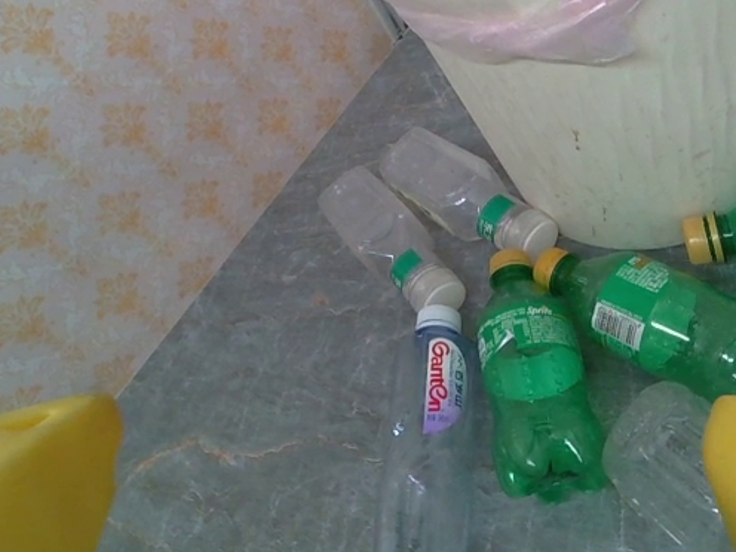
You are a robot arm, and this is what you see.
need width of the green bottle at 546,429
About 5.8 cm
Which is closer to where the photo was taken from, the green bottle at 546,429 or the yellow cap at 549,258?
The green bottle
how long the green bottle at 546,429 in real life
About 15.6 cm
